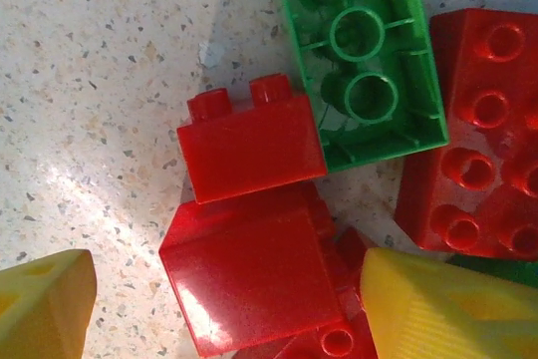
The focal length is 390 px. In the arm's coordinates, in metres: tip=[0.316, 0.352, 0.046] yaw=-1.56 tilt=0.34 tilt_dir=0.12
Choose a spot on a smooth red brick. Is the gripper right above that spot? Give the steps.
Smooth red brick: at (250, 278)
Going straight down, the gripper lands at: (227, 265)
Gap right in the image ≈ 0.005 m
Gap up in the image ≈ -0.003 m
Image right, in the arm's axes = (cos(yaw), sin(yaw)) = (cos(-1.56), sin(-1.56)) = (0.011, -1.000)
Image up, in the arm's axes = (-sin(yaw), cos(yaw)) = (1.000, 0.011)
Move = gap right * image right + gap up * image up = 0.005 * (0.011, -1.000) + (-0.003) * (1.000, 0.011) = (-0.003, -0.005) m
Target = tip + move = (0.316, 0.352) + (-0.003, -0.005) = (0.313, 0.347) m
Distance to move = sqrt((-0.003)^2 + (-0.005)^2) = 0.006 m
Lined up (within 0.02 m)? 0.006 < 0.02, so yes
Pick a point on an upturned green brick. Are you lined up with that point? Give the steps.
Upturned green brick: at (356, 30)
Going straight down, the gripper lands at: (227, 265)
Gap right in the image ≈ 0.034 m
Gap up in the image ≈ 0.058 m
Image right, in the arm's axes = (cos(yaw), sin(yaw)) = (cos(-1.56), sin(-1.56)) = (0.011, -1.000)
Image up, in the arm's axes = (-sin(yaw), cos(yaw)) = (1.000, 0.011)
Move = gap right * image right + gap up * image up = 0.034 * (0.011, -1.000) + 0.058 * (1.000, 0.011) = (0.058, -0.033) m
Target = tip + move = (0.316, 0.352) + (0.058, -0.033) = (0.374, 0.319) m
Distance to move = sqrt(0.058^2 + (-0.033)^2) = 0.067 m
Lined up (within 0.02 m)? 0.067 >= 0.02, so no
